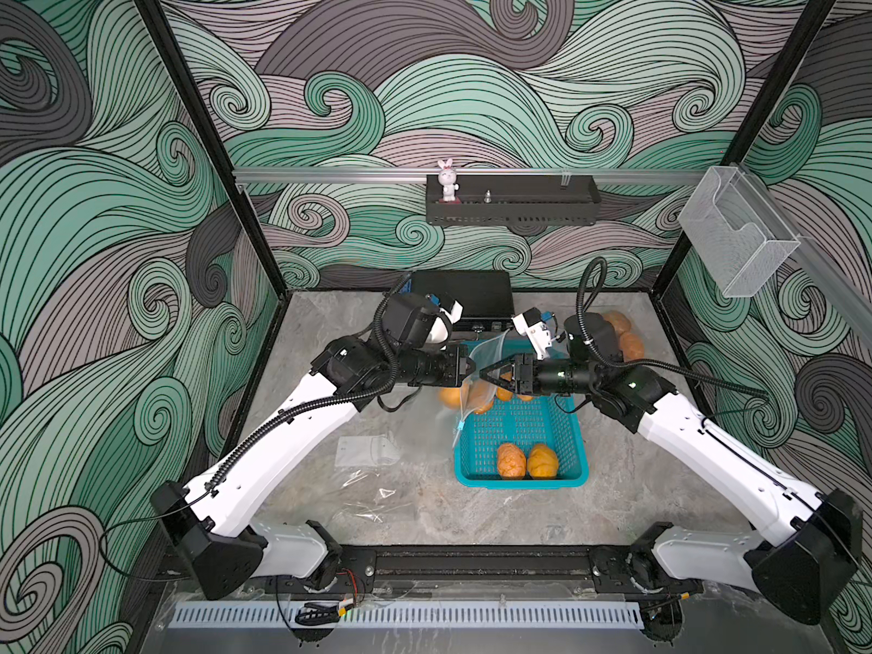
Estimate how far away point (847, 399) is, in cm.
68.6
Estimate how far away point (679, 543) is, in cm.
60.2
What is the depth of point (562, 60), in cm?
80.1
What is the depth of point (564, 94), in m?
0.839
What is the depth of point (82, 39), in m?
0.606
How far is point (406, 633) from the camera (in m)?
0.695
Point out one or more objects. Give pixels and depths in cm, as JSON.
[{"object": "white pink bunny figurine", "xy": [447, 176], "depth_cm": 90.5}, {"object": "black base rail", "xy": [355, 563], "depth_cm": 76.1}, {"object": "white slotted cable duct", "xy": [309, 612], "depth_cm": 73.2}]
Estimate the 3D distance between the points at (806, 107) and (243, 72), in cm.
111.3
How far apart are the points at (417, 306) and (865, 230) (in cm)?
75.0
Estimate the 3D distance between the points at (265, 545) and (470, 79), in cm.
89.1
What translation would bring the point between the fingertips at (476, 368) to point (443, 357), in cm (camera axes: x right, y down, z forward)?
-5.5, -2.7, -8.8
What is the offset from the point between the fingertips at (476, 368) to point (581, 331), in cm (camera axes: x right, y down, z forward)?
13.7, -6.8, -13.8
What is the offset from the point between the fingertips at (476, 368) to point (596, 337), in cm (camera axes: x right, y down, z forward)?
15.7, -6.0, -13.8
